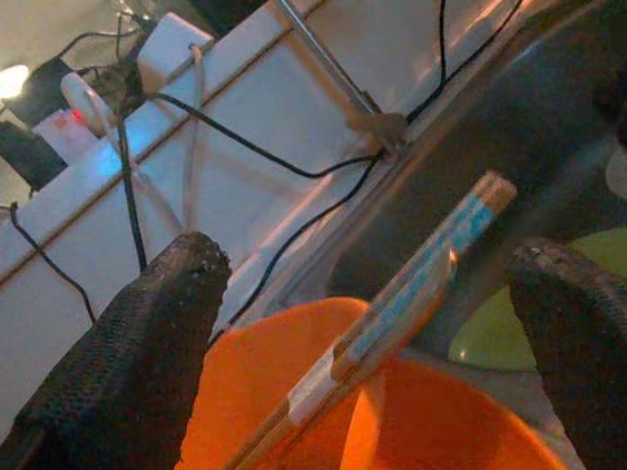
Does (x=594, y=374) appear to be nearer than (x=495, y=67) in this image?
Yes

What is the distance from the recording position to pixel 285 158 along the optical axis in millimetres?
540

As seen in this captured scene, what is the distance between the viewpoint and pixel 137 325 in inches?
2.75

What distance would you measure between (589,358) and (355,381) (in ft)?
0.316

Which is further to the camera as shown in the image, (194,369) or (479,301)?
(479,301)

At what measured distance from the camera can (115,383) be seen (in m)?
0.063

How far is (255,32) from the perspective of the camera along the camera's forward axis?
511 mm

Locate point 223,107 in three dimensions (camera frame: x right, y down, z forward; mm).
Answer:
(-101, -142, 505)

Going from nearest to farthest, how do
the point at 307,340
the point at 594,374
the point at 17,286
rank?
the point at 594,374, the point at 307,340, the point at 17,286

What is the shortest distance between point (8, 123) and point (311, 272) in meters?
0.359

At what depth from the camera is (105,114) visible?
1.499ft

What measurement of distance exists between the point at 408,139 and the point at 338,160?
92mm

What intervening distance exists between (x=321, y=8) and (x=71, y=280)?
42.5 cm

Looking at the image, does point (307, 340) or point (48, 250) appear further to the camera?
point (48, 250)

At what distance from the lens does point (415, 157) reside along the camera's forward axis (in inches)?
20.06

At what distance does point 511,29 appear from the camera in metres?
0.594

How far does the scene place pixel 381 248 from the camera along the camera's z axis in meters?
0.478

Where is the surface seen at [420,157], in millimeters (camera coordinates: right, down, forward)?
(120, -87, 507)

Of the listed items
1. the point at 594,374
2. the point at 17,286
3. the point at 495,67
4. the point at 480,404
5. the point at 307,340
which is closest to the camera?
the point at 594,374

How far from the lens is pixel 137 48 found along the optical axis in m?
0.484

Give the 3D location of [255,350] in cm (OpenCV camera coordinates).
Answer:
(-3.4, 6.9, 27.1)

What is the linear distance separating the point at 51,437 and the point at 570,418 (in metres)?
0.082
